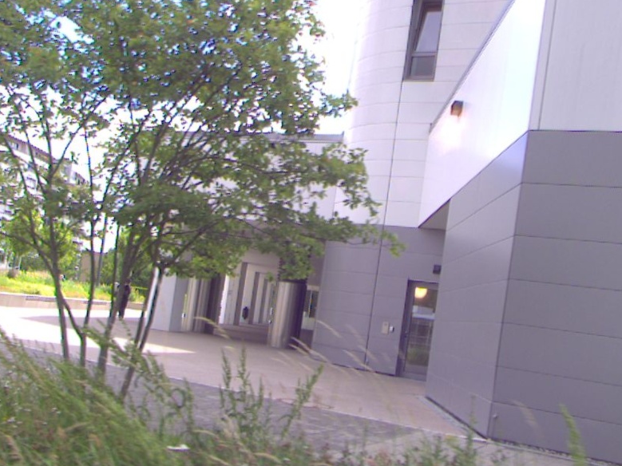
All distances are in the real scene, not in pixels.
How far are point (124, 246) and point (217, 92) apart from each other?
4.26 feet

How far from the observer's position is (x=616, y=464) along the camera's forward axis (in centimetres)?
819

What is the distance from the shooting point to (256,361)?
18367mm

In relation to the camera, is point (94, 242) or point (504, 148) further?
point (504, 148)

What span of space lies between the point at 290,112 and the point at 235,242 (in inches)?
50.3

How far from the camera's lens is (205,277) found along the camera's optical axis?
6990 millimetres

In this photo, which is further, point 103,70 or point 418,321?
point 418,321

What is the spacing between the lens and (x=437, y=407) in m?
12.5

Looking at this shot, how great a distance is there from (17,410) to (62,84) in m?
2.42

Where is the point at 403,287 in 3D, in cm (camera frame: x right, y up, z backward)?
(228, -129, -1919)

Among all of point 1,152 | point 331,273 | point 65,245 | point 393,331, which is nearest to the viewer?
point 1,152

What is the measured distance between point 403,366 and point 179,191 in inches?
558

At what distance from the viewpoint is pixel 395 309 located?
19206 millimetres

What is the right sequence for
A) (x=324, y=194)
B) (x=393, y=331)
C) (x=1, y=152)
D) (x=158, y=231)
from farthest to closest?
(x=393, y=331), (x=158, y=231), (x=1, y=152), (x=324, y=194)

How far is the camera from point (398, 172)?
19.8 metres

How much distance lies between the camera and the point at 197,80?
5.16 metres

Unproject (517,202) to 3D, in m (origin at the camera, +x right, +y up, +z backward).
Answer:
(2.44, 0.35, -9.27)

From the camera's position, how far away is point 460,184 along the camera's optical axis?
13.7 m

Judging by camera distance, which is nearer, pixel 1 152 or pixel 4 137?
pixel 1 152

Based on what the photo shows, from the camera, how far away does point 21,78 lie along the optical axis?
4.85 meters

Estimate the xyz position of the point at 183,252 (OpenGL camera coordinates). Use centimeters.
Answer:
(-110, -17, -689)

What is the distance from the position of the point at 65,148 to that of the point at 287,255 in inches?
69.7

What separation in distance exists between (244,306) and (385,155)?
118ft
